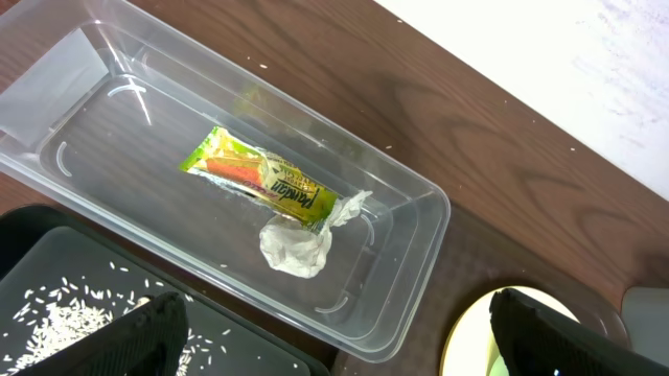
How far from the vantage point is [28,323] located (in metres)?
0.249

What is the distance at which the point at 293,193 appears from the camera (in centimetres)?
29.2

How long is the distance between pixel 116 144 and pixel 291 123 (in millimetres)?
162

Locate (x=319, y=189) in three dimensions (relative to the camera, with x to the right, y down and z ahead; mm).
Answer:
(-15, 1, 297)

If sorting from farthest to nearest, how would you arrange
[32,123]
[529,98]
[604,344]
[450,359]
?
[529,98], [450,359], [32,123], [604,344]

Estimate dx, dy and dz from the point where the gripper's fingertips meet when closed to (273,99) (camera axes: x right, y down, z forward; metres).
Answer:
(-0.046, -0.100, 0.159)

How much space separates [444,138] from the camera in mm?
400

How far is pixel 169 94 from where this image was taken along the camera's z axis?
1.052 ft

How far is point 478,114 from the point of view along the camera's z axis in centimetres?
42.5

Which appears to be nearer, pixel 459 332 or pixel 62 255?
pixel 62 255

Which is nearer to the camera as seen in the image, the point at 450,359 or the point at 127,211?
the point at 127,211

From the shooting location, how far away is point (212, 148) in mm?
306

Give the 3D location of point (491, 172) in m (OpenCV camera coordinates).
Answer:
(0.185, -0.019, 0.404)

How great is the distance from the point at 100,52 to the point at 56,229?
0.149 m

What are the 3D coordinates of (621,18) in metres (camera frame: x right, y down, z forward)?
(0.274, -0.164, 0.324)

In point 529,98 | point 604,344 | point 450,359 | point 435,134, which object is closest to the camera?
point 604,344

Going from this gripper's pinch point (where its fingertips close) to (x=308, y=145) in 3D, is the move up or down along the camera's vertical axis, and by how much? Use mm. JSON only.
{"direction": "up", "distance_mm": 71}

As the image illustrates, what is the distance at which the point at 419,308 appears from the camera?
1.095ft

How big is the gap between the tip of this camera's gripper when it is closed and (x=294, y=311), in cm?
20.3

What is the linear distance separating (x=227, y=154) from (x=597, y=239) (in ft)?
1.473

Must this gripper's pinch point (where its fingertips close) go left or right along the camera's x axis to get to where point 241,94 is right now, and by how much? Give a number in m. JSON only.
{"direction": "left", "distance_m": 0.074}

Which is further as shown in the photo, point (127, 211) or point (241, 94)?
point (127, 211)

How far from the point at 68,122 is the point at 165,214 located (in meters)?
0.116

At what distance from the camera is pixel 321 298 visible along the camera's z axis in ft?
1.014

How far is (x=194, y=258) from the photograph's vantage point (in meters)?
0.289

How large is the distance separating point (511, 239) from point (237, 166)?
0.309m

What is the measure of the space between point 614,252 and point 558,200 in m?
0.097
